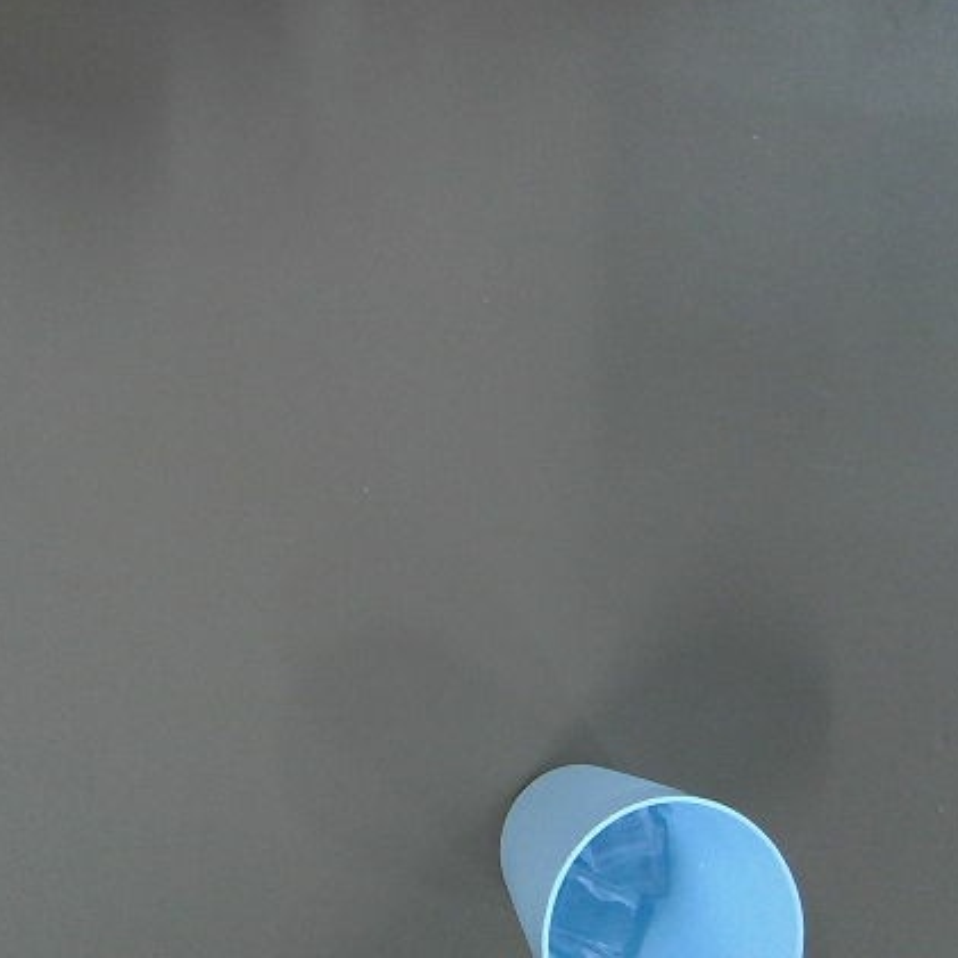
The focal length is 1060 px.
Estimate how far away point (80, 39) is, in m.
0.374
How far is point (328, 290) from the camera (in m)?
0.379
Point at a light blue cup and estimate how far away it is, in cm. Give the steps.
Location: (729, 902)
Opposite edges: (501, 861), (783, 861)
Apparent size = 783 - 501 = 282 px
True size: about 8.7 cm
Distance = focal length * true size / apparent size = 1060 * 8.7 / 282 = 32.7 cm
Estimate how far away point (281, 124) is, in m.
0.381
